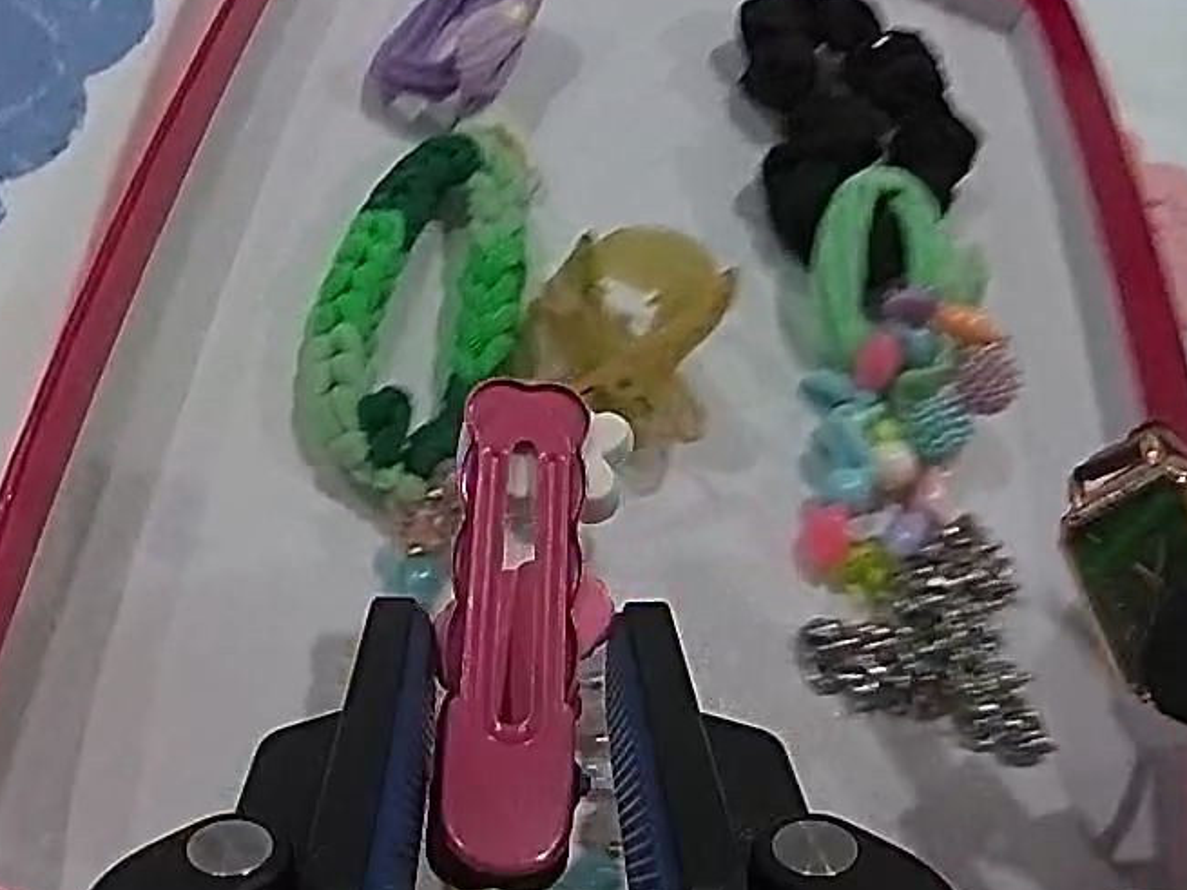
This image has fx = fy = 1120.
If a flashlight at the black scrunchie were aimed straight at the pink hair clip, which way across the photo would its beam point, right or left?

left

Turn this photo 90° to the right: does the black scrunchie end up above or below the pink hair clip?

below

One statement says the gold watch is right of the image centre; another says it is left. Which should be accepted, the second or the first?

the first

In 'the black scrunchie is ___ the camera than the gold watch', which phrase, closer to or farther from, would make the sentence wrong?

closer to

Would tapping the gold watch from the right move it closer to the middle of the image?

yes

